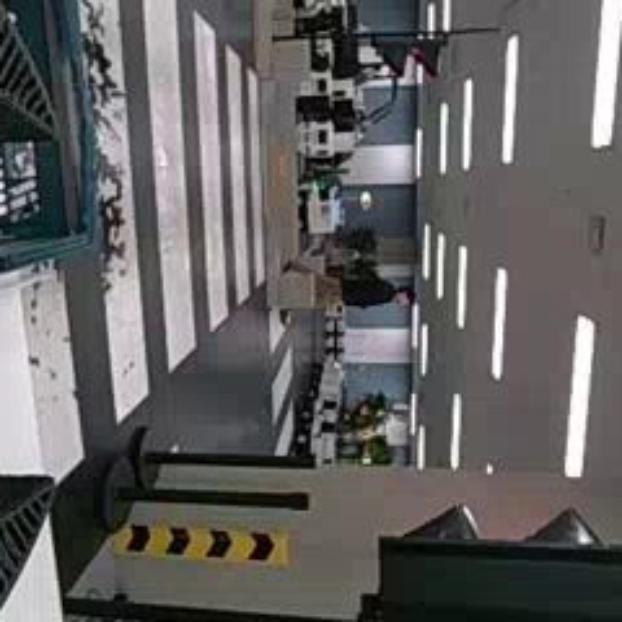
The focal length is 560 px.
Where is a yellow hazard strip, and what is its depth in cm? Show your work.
Position in the image: (146, 540)
Endpoints: (115, 540), (285, 550)
Span in the image = sqrt((285 - 115)**2 + (550 - 540)**2) = 170 px
Actual span ~ 76.6 cm
Distance = focal length * actual span / span in the image = 560 * 76.6 / 170 = 252.3 cm
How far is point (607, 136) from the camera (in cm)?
354.3
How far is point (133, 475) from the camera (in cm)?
262.0
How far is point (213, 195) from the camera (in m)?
4.20
